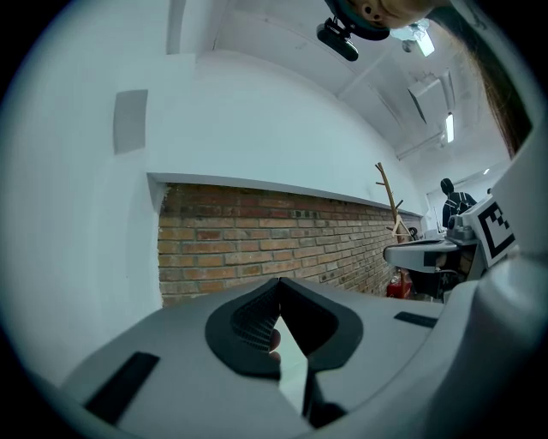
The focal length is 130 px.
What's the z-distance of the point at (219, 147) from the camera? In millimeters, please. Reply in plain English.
The camera is separated from the point at (219, 147) by 492 mm.

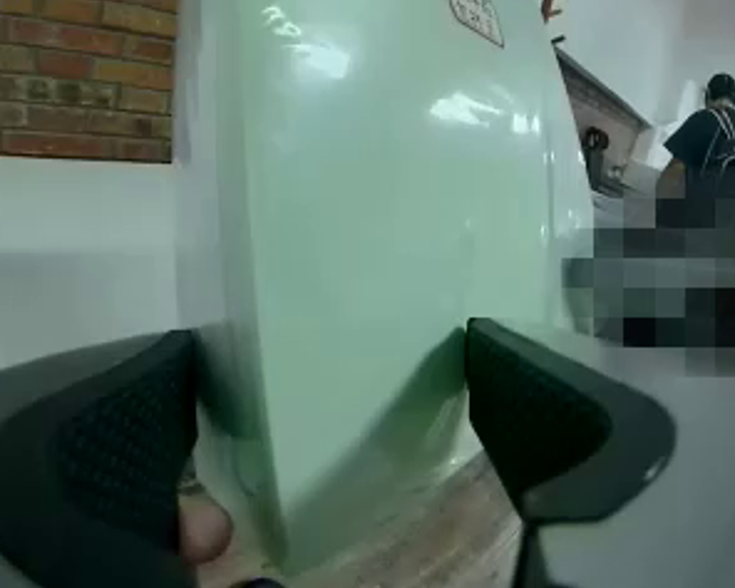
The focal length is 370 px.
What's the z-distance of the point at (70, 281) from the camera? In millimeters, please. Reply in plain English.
The camera is separated from the point at (70, 281) by 429 mm.

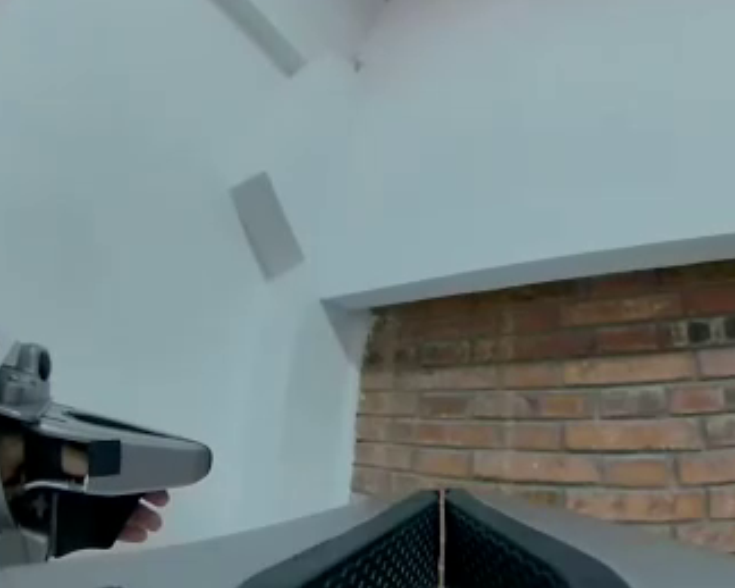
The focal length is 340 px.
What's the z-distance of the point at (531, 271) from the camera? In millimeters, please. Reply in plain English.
The camera is separated from the point at (531, 271) by 537 mm.

